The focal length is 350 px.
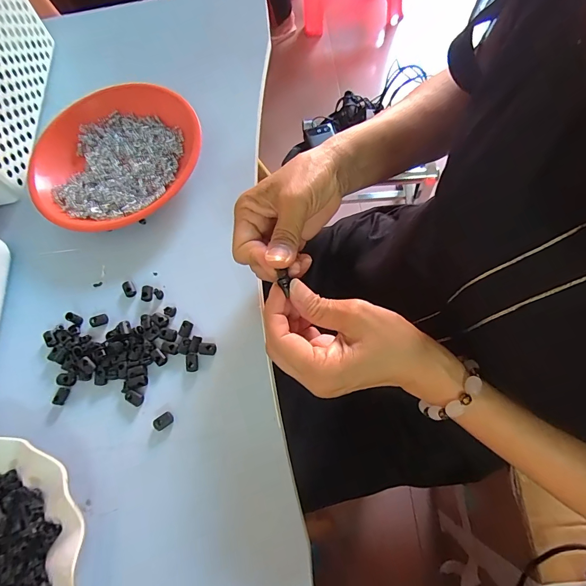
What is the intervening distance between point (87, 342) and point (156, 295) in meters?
0.076

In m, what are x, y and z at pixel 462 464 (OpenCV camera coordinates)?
(0.215, 0.218, 0.446)

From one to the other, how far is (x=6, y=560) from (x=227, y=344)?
0.221 m

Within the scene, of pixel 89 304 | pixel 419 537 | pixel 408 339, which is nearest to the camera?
pixel 408 339

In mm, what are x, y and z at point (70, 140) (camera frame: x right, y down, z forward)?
(-264, -181, 414)

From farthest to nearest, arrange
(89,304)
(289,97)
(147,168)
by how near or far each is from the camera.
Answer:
1. (289,97)
2. (147,168)
3. (89,304)

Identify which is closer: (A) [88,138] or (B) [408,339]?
(B) [408,339]

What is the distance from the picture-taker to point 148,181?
0.390 m

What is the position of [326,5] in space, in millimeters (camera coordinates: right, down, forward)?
(126, -1075, 1307)

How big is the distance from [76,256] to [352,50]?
1.452 metres

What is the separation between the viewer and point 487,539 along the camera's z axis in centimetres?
57.7

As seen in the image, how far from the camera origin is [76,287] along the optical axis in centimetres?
36.0

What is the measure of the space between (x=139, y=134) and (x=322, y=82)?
4.055 ft

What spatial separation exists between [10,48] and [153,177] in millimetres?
230

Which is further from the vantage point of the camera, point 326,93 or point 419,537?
point 326,93

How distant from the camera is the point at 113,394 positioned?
31.3cm

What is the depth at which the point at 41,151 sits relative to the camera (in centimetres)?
39.6

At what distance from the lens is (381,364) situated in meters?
0.235

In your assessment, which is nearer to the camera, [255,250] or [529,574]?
[255,250]

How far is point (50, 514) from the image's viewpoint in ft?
0.881

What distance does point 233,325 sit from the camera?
1.080 feet

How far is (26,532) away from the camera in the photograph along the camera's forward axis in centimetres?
26.3

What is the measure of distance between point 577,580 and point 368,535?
0.467m
